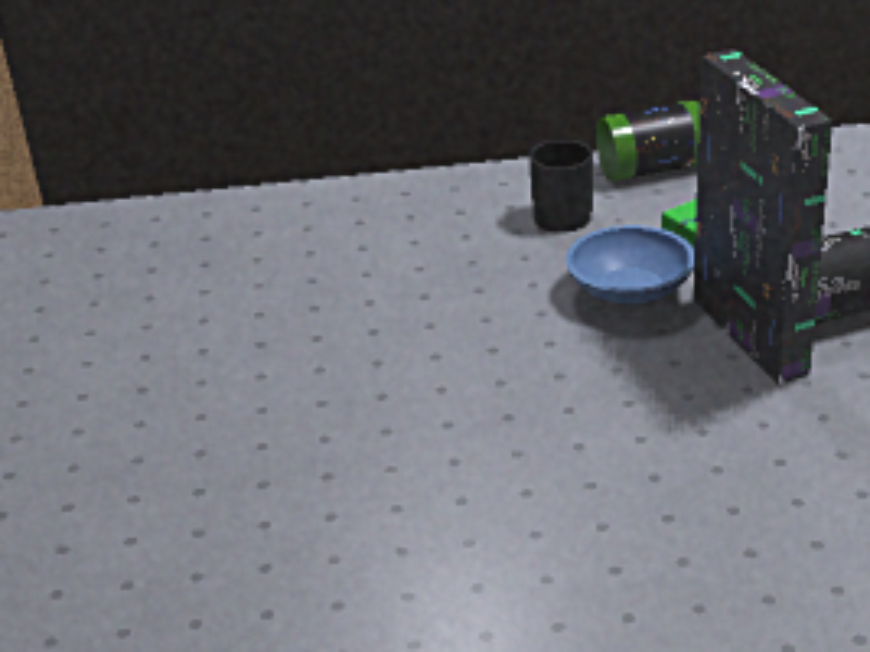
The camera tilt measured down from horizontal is 33°.
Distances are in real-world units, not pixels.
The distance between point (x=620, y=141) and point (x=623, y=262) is 12.4 centimetres.
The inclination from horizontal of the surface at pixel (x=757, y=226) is 90°.
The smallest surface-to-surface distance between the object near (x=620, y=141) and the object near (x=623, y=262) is 9.6 centimetres.
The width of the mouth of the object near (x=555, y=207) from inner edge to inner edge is 4.0 centimetres.
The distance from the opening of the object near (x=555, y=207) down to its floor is 4.8 centimetres.
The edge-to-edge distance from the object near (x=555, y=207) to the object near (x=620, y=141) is 3.3 centimetres.
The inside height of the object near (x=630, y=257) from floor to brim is 2.0 centimetres.
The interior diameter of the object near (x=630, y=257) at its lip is 7.8 centimetres.
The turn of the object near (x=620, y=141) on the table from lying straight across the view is 15°.
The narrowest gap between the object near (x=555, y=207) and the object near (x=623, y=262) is 4.7 centimetres.
